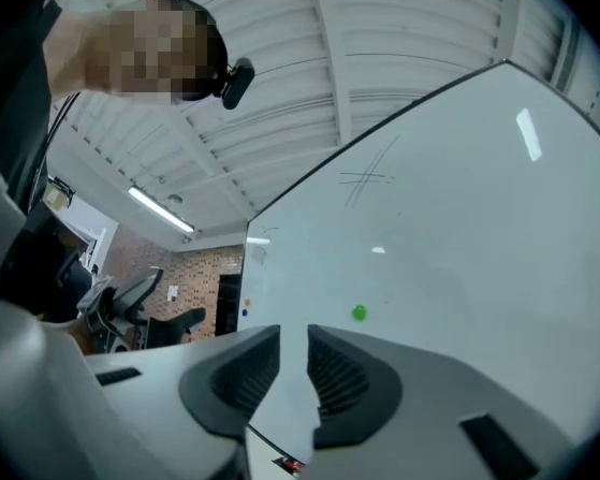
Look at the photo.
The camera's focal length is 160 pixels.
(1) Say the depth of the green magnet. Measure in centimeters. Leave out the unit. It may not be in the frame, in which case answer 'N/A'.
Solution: 29.4
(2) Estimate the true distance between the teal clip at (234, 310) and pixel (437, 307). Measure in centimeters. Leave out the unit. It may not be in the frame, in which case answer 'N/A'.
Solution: N/A
